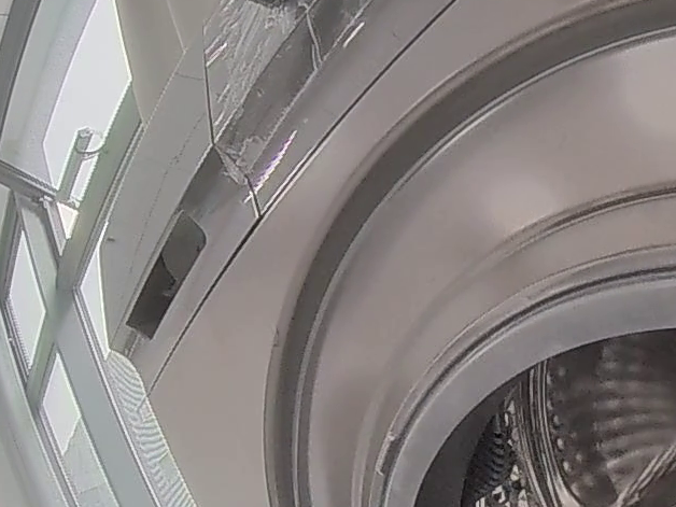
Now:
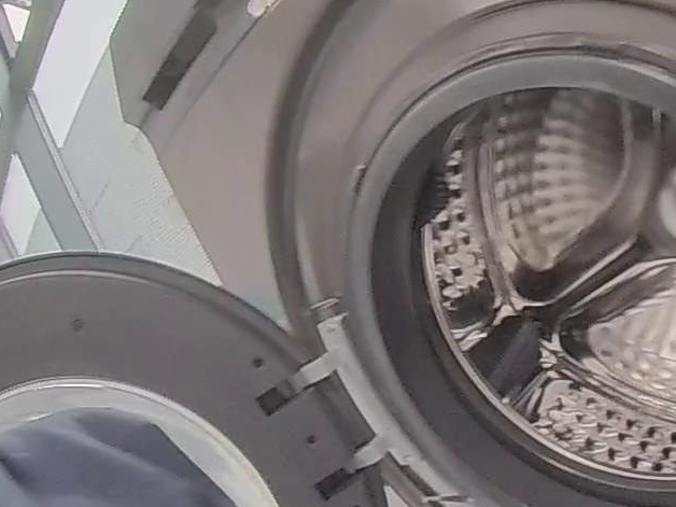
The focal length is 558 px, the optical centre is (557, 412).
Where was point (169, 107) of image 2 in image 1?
[158, 336]
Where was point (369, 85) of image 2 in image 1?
[401, 322]
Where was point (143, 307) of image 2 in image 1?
out of view
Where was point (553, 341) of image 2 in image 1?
out of view
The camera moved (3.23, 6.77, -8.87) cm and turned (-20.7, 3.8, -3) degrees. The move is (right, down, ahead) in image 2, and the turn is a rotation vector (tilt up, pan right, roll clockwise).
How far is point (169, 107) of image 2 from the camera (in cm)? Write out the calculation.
Same point in image 1: (158, 336)
Lens distortion: too large to triangulate
Estimated depth ≈ 32.5 cm
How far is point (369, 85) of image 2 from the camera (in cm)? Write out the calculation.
Same point in image 1: (401, 322)
Lens distortion: too large to triangulate
Estimated depth ≈ 26.6 cm
